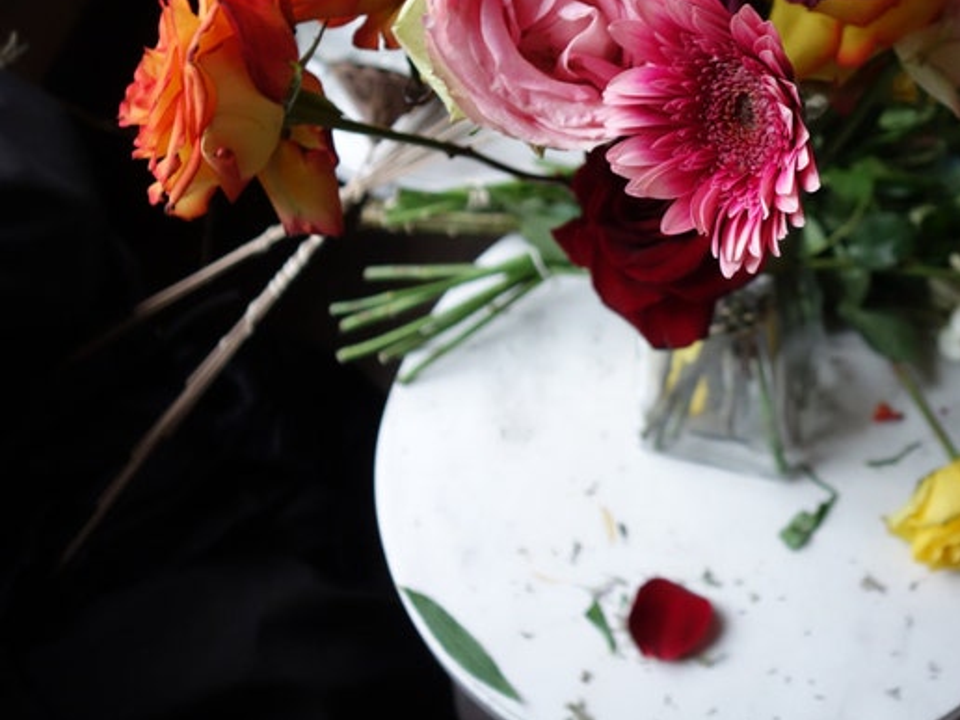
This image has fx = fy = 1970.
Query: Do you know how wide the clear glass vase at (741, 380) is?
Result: 0.088 metres
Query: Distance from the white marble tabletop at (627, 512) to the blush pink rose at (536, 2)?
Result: 0.443 metres
